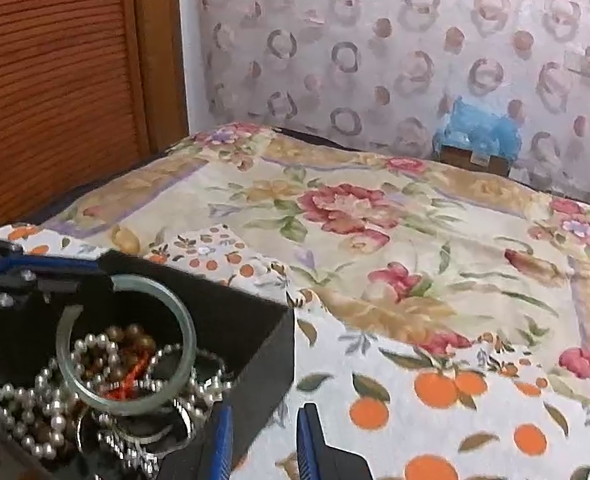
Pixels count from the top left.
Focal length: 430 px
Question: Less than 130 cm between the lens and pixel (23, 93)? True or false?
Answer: true

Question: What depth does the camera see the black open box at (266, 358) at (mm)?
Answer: 183 mm

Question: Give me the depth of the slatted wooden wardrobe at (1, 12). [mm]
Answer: 727 mm

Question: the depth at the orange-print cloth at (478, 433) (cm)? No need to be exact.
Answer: 20 cm

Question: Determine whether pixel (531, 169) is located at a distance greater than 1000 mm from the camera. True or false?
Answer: true

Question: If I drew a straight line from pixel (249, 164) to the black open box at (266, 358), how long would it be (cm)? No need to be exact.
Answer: 113 cm

